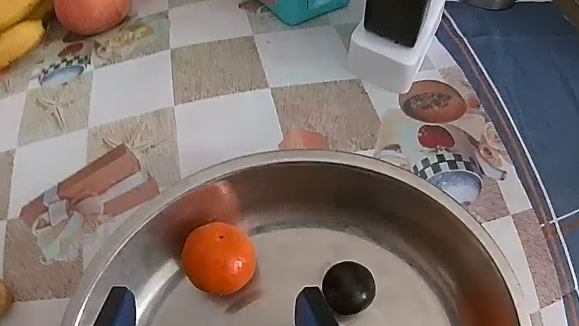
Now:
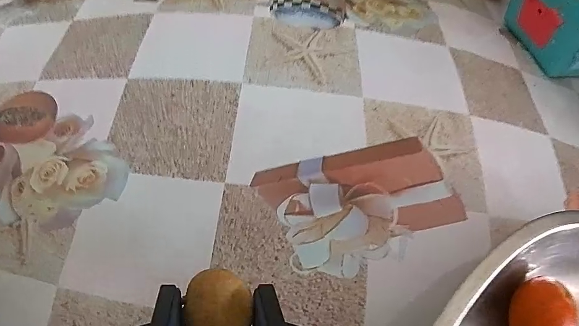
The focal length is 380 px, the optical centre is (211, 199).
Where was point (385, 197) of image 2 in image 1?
[95, 198]
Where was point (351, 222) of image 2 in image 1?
[73, 222]
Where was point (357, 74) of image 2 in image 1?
[86, 110]
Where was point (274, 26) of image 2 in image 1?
[38, 94]
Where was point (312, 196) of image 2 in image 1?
[50, 212]
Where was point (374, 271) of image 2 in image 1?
[87, 252]
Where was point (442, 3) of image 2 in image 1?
[182, 5]
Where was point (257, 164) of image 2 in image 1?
[23, 202]
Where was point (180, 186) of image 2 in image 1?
out of view
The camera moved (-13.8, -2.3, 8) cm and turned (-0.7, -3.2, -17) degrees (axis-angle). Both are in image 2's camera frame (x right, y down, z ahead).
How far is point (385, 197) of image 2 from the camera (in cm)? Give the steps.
Match in image 1: (95, 198)
Lens distortion: too large to triangulate
Depth by eye ≈ 16.2 cm
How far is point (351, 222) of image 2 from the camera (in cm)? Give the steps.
Match in image 1: (73, 222)
Lens distortion: too large to triangulate
Depth by eye ≈ 15.8 cm
